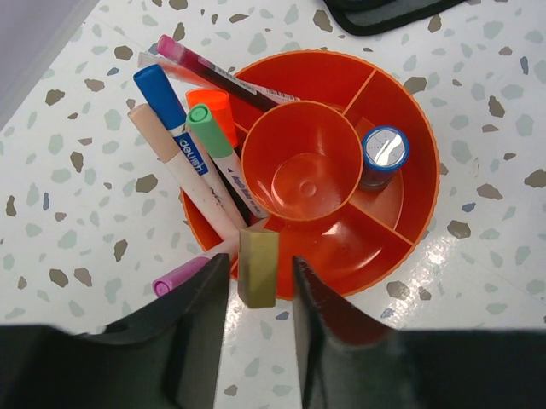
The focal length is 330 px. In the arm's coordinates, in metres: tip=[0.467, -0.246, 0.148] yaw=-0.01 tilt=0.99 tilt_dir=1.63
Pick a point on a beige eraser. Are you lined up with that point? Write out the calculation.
Beige eraser: pixel (258, 244)
Spot straight below the gripper: (260, 262)
Gap right in the image ~ 0.003 m
Gap up in the image ~ 0.007 m
Image right, in the arm's axes = (cos(yaw), sin(yaw)) = (cos(-0.01), sin(-0.01)) = (1.000, -0.010)
Image up, in the arm's axes = (-sin(yaw), cos(yaw)) = (0.010, 1.000)
Move = gap right * image right + gap up * image up = 0.003 * (1.000, -0.010) + 0.007 * (0.010, 1.000) = (0.003, 0.007) m
New position = tip + move = (0.467, -0.246) + (0.003, 0.007) = (0.470, -0.239) m
Length of the move = sqrt(0.003**2 + 0.007**2) = 0.008 m
Lined up (within 0.02 m)? 0.008 < 0.02, so yes
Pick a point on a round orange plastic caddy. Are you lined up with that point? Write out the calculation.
Round orange plastic caddy: pixel (355, 234)
Spot straight below the gripper: (260, 262)
Gap right in the image ~ 0.056 m
Gap up in the image ~ 0.019 m
Image right, in the arm's axes = (cos(yaw), sin(yaw)) = (cos(-0.01), sin(-0.01)) = (1.000, -0.010)
Image up, in the arm's axes = (-sin(yaw), cos(yaw)) = (0.010, 1.000)
Move = gap right * image right + gap up * image up = 0.056 * (1.000, -0.010) + 0.019 * (0.010, 1.000) = (0.056, 0.018) m
New position = tip + move = (0.467, -0.246) + (0.056, 0.018) = (0.523, -0.228) m
Length of the move = sqrt(0.056**2 + 0.018**2) = 0.059 m
Lined up (within 0.02 m)? 0.059 >= 0.02, so no
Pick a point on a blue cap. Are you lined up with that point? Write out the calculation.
Blue cap: pixel (152, 83)
Spot straight below the gripper: (260, 262)
Gap right in the image ~ -0.055 m
Gap up in the image ~ 0.088 m
Image right, in the arm's axes = (cos(yaw), sin(yaw)) = (cos(-0.01), sin(-0.01)) = (1.000, -0.010)
Image up, in the arm's axes = (-sin(yaw), cos(yaw)) = (0.010, 1.000)
Move = gap right * image right + gap up * image up = -0.055 * (1.000, -0.010) + 0.088 * (0.010, 1.000) = (-0.054, 0.089) m
New position = tip + move = (0.467, -0.246) + (-0.054, 0.089) = (0.413, -0.157) m
Length of the move = sqrt((-0.054)**2 + 0.089**2) = 0.104 m
Lined up (within 0.02 m)? 0.104 >= 0.02, so no
